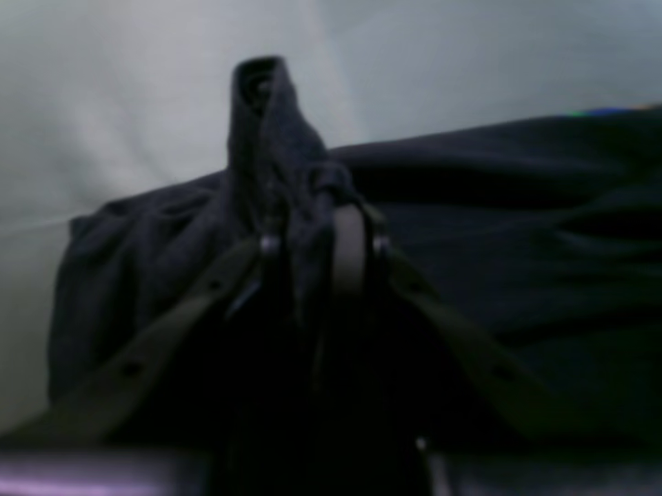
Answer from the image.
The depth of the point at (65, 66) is 24 cm.
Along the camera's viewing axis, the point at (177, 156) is 22 cm out.
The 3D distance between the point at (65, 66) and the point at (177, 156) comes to 11 cm.
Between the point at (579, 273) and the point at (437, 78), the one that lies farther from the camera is the point at (437, 78).
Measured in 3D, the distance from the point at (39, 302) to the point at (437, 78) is 26 cm.
